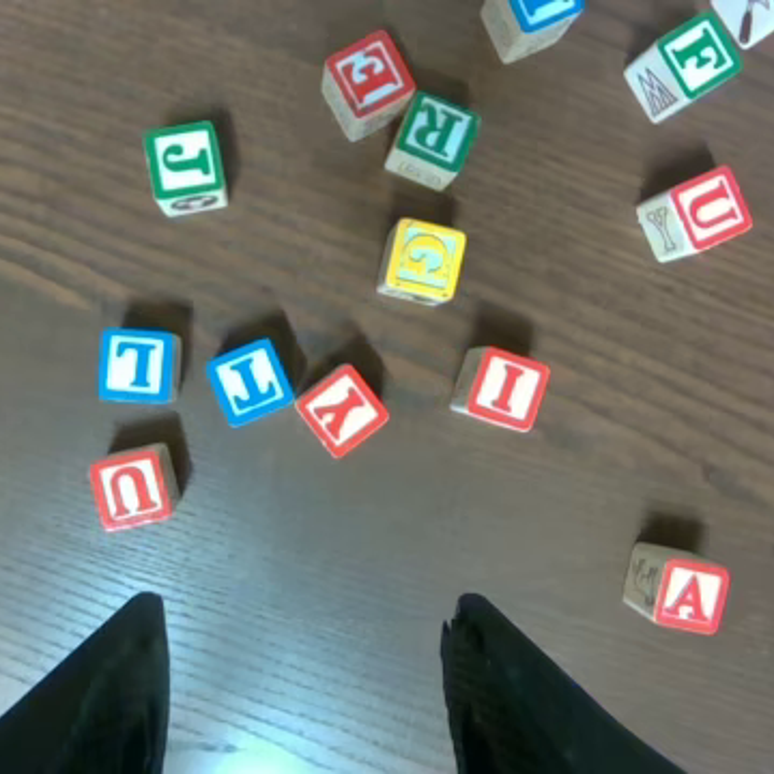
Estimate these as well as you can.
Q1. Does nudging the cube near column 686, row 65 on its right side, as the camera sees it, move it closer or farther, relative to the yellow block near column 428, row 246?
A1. closer

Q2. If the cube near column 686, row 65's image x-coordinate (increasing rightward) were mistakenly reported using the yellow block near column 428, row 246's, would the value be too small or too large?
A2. too small

